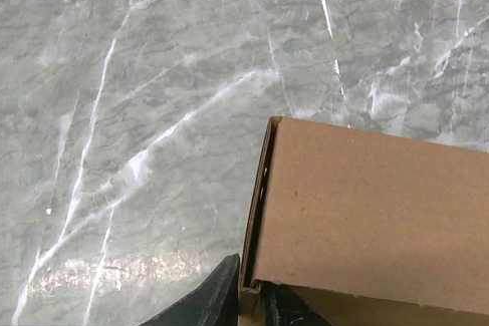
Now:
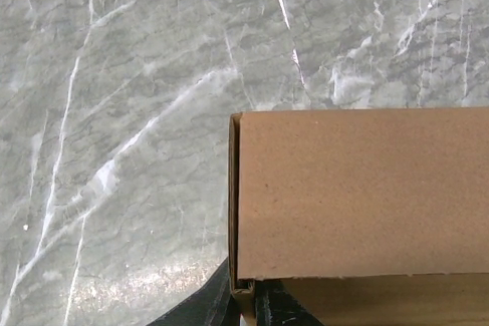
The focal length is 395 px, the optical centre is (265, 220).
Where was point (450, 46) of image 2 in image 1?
[482, 76]
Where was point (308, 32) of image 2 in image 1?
[350, 44]
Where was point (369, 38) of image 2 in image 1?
[407, 58]
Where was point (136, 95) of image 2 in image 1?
[174, 86]
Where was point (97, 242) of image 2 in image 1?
[126, 233]
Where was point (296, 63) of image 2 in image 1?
[337, 74]
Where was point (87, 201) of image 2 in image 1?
[117, 190]
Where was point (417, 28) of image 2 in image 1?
[453, 54]
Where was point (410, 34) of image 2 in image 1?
[446, 59]
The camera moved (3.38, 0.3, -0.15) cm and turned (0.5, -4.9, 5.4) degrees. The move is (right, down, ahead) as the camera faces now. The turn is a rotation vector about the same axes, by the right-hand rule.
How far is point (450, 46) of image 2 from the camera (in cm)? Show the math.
Match in image 1: (482, 76)
Lens distortion: small
Corrected for the turn = (482, 76) rotated by (-0.5, 4.9, -5.4) degrees = (512, 50)
Disparity in x = 512 − 450 = 62 px
Pixels from centre = 512 − 265 = 247 px
Depth = (focal length × move right − pixels from centre × move ahead) ÷ disparity = (395 × 3.38 − 247 × (-0.15)) ÷ 62 = (1335.1 − (-37.05)) ÷ 62 = 1372.15 ÷ 62 = 22.1 cm
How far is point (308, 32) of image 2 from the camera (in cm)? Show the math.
Match in image 1: (350, 44)
Lens distortion: small
Corrected for the turn = (350, 44) rotated by (-0.5, 4.9, -5.4) degrees = (368, 36)
Disparity in x = 368 − 308 = 60 px
Pixels from centre = 368 − 265 = 103 px
Depth = (focal length × move right − pixels from centre × move ahead) ÷ disparity = (395 × 3.38 − 103 × (-0.15)) ÷ 60 = (1335.1 − (-15.45)) ÷ 60 = 1350.55 ÷ 60 = 22.5 cm
